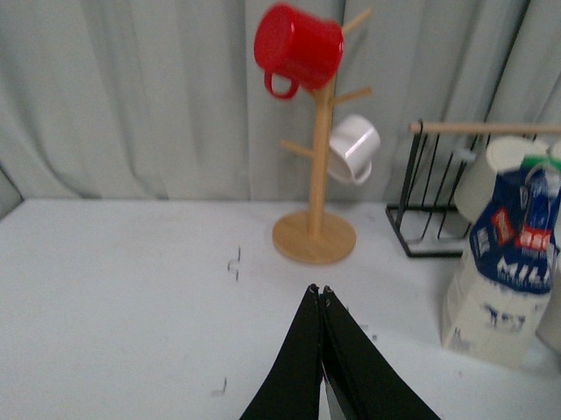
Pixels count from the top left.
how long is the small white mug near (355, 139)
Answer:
About 95mm
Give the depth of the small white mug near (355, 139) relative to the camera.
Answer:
About 463mm
